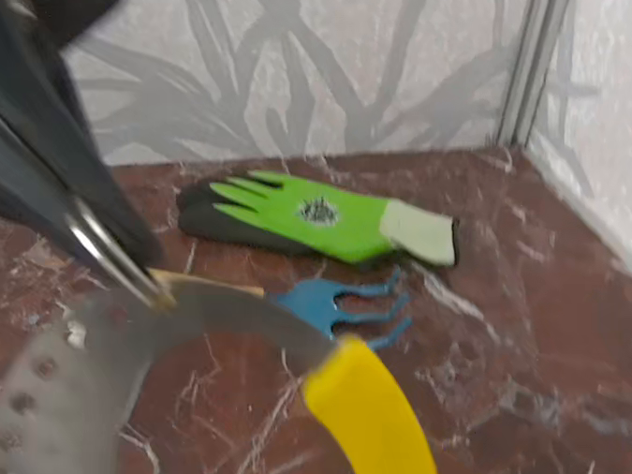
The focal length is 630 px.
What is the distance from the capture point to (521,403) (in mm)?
426

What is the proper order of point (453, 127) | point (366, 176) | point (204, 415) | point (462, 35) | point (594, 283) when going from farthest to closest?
1. point (453, 127)
2. point (462, 35)
3. point (366, 176)
4. point (594, 283)
5. point (204, 415)

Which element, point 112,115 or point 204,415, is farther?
point 112,115

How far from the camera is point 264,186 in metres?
0.582

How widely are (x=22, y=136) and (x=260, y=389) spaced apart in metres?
0.333

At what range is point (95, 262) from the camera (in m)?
0.110

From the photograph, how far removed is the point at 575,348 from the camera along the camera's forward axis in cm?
47.2

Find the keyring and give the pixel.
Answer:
(383, 472)

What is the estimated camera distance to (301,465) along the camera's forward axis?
1.244ft

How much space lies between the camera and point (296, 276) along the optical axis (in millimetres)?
517

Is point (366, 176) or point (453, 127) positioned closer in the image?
point (366, 176)

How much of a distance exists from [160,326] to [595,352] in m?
0.434

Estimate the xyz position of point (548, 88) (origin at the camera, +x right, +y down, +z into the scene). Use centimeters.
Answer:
(27.2, -16.0, 72.6)

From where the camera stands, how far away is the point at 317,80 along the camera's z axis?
706 mm

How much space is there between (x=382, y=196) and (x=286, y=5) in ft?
0.681

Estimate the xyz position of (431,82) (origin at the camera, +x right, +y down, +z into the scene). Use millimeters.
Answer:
(136, -166, 736)

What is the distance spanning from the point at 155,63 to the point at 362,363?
59.0 cm

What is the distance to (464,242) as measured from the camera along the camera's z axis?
57.2 cm
